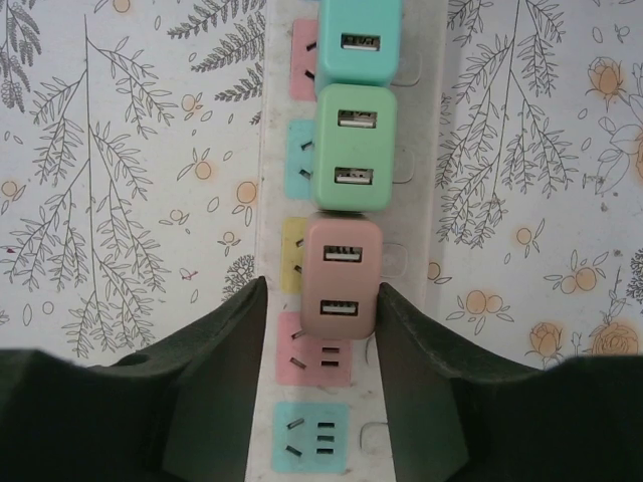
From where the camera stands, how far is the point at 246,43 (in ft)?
0.64

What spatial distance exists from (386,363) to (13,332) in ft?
0.65

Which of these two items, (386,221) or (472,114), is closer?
(386,221)

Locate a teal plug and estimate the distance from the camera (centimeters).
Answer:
[361, 39], 12.6 centimeters

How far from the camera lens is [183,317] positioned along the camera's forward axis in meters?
0.20

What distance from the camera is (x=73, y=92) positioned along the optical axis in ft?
0.63

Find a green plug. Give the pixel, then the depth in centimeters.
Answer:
[354,151], 12.6 centimeters

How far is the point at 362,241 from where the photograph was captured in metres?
0.13

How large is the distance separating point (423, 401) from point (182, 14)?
204 mm

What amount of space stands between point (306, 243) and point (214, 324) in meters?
0.04

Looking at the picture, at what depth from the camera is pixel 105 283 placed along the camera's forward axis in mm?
201

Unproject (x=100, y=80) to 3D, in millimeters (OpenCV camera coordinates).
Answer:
(-110, -78, 193)

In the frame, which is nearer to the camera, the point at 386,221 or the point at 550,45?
the point at 386,221

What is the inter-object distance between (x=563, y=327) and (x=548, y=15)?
163 millimetres

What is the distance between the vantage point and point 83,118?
0.638 ft

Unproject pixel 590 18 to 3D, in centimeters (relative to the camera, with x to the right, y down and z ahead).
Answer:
(13.6, -11.3, 20.0)

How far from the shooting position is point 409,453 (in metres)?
0.09

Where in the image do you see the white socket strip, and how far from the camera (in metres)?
[429,151], 0.173 metres

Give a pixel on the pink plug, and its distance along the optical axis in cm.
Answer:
(342, 272), 12.8 cm

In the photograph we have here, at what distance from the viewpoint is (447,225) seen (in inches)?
8.10

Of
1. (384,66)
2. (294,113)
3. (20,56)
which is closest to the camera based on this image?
(384,66)
